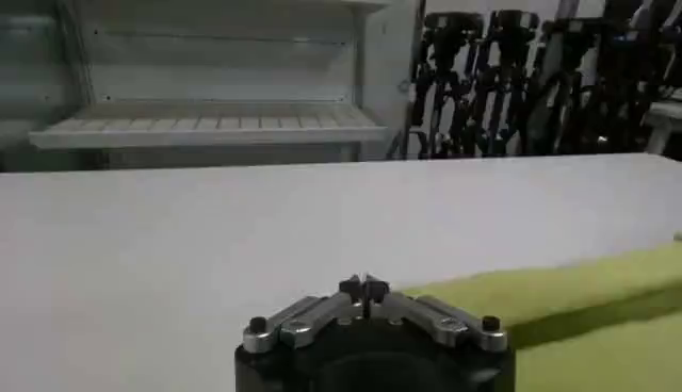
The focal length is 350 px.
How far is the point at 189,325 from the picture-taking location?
25.0 cm

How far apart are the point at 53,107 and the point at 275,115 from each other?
63.2 centimetres

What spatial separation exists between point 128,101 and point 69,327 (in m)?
1.107

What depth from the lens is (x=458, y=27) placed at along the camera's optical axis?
104.4 centimetres

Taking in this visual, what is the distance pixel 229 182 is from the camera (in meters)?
0.481

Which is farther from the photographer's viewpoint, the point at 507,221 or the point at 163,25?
the point at 163,25

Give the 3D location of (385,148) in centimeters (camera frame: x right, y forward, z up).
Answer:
(12.9, 105.3, 15.5)

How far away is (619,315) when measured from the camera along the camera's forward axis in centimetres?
27.3

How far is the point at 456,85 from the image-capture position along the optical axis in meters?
1.091

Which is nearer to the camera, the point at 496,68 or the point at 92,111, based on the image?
the point at 92,111

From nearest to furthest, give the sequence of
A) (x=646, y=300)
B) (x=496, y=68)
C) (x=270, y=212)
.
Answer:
(x=646, y=300)
(x=270, y=212)
(x=496, y=68)

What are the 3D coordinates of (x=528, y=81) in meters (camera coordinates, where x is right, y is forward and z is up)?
(0.764, 1.435, 0.489)

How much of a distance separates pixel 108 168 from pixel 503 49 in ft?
4.672

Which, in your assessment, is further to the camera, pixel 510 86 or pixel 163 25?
pixel 510 86

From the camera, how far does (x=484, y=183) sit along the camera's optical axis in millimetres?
523

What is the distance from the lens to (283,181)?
1.620 ft

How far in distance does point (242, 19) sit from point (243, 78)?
0.184 meters

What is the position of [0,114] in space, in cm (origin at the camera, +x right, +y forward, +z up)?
(-76.9, 79.0, 19.4)

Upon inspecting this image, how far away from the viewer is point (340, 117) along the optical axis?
1132mm

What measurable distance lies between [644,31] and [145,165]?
1841 mm

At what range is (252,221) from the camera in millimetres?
390

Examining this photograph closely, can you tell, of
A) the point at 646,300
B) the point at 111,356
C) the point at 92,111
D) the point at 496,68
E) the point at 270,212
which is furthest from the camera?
the point at 496,68

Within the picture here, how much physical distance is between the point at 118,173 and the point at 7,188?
119 mm
